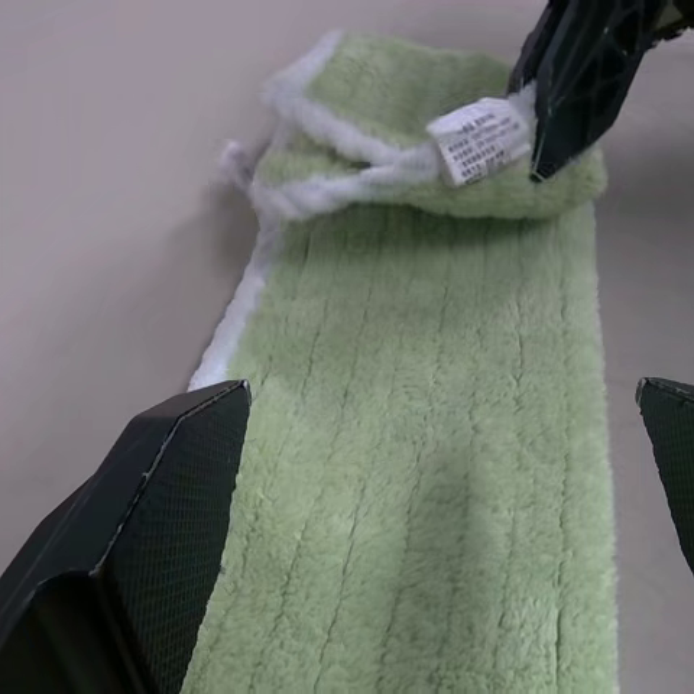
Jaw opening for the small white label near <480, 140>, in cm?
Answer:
2 centimetres.
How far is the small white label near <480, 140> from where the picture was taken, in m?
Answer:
0.16 metres.
